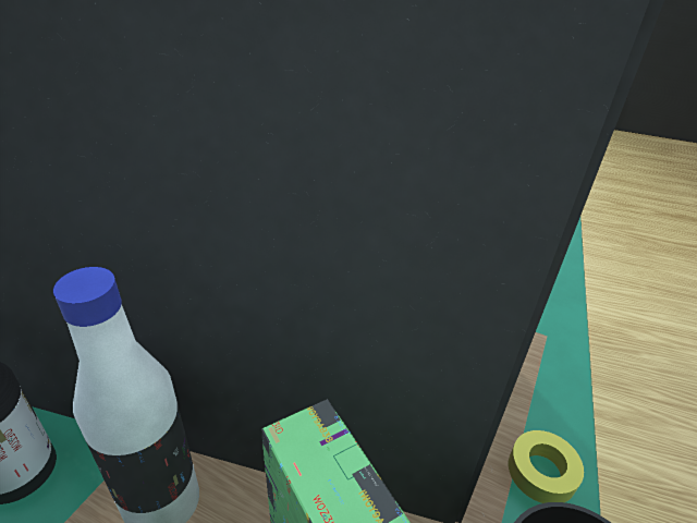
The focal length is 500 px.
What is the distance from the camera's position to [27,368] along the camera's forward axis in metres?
0.435

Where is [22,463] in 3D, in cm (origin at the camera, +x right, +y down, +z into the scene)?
(-25.3, 15.7, 39.2)

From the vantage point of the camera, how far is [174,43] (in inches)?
8.89

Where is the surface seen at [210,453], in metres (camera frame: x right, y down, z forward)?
(-0.120, 0.168, 0.440)

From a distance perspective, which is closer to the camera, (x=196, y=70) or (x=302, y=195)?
(x=196, y=70)

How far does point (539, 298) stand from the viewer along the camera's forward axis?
0.854ft

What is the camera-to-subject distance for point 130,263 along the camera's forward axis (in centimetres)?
32.0

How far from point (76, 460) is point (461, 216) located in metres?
0.399

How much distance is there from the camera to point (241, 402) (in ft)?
1.250

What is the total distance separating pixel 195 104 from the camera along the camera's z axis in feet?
0.792

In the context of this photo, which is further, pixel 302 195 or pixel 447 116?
pixel 302 195

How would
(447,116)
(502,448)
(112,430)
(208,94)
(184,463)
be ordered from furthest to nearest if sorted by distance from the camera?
1. (502,448)
2. (184,463)
3. (112,430)
4. (208,94)
5. (447,116)

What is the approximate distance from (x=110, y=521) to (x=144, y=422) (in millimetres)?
149

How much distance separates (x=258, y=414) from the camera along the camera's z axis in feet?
1.262

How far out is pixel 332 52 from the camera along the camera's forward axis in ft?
0.691

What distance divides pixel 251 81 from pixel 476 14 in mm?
100

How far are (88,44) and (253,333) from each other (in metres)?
0.186

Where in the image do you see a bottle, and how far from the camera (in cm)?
(126,405), 30.2 cm
